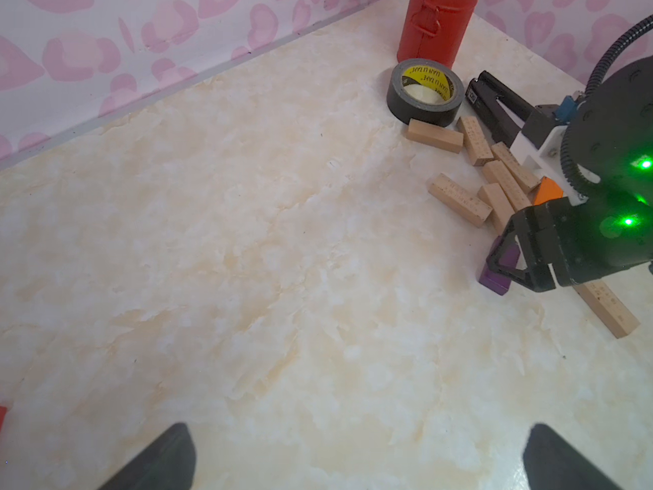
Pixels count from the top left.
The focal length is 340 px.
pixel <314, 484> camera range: 267 millimetres.
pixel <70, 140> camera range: 417 millimetres.
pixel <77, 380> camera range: 297 millimetres.
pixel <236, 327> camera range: 323 millimetres.
